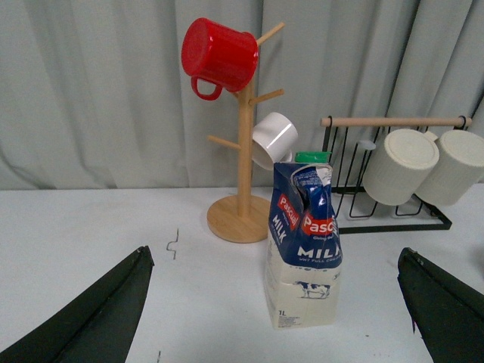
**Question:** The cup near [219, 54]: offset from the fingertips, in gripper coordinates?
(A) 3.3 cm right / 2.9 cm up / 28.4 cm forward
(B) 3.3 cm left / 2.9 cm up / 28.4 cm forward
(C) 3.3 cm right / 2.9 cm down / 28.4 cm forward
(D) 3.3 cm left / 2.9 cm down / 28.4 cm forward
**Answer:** B

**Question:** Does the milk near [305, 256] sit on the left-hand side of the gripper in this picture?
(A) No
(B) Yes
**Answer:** A

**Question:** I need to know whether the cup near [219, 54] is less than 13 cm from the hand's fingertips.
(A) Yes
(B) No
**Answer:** B

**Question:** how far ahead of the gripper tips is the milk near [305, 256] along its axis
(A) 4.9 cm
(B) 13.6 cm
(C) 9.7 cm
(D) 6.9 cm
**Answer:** B

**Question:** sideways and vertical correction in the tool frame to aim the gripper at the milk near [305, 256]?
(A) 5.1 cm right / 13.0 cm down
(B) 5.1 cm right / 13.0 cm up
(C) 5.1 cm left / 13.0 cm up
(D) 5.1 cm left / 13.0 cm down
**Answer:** A

